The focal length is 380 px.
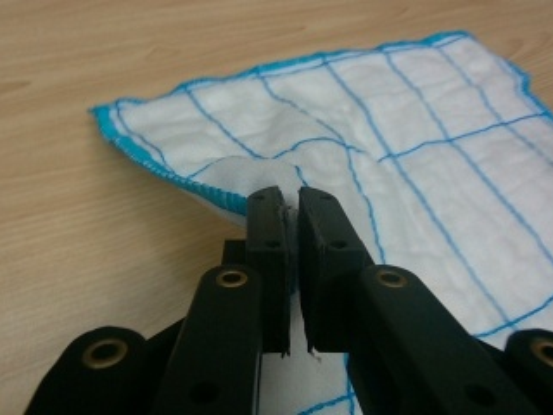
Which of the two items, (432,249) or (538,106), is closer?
(432,249)

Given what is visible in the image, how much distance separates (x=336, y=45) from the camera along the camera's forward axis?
10.07 inches

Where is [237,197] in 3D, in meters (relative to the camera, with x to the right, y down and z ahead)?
(-0.014, -0.003, 0.136)

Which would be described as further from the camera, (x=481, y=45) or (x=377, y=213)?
(x=481, y=45)

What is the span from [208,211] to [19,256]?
76 mm

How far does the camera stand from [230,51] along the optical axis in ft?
0.77

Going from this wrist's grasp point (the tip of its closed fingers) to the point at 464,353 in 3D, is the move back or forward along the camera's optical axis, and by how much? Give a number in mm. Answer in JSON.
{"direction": "back", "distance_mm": 57}

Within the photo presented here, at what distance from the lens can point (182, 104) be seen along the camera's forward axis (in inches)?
7.73

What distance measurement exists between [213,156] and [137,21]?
12.3 cm

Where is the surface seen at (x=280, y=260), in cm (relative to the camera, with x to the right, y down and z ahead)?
(0.1, 1.1, 7.9)

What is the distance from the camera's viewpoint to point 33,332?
126 mm

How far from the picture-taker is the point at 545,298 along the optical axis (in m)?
0.17

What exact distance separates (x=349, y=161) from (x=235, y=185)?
78mm

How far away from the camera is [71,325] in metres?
0.13

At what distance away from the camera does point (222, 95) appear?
20.6cm

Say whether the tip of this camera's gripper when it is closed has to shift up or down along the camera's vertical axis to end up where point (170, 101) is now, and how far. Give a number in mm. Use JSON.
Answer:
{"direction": "up", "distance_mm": 59}

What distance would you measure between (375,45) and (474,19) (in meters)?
0.11

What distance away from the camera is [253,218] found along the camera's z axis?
0.09m

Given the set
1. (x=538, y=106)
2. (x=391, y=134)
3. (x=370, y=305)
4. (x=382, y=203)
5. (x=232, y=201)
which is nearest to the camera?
(x=370, y=305)

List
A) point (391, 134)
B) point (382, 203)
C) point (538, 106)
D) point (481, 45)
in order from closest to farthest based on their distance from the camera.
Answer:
point (382, 203) < point (391, 134) < point (538, 106) < point (481, 45)

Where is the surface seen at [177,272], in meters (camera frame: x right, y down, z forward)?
(-0.040, 0.026, 0.148)

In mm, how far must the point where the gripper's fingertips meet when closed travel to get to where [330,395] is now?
59

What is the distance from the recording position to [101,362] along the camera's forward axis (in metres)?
0.06

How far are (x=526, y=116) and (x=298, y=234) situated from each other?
0.719ft

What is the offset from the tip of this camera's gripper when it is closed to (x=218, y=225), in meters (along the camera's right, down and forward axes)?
(-0.029, 0.006, 0.051)

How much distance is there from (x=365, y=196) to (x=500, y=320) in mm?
77

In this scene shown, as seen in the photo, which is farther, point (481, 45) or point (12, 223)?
point (481, 45)
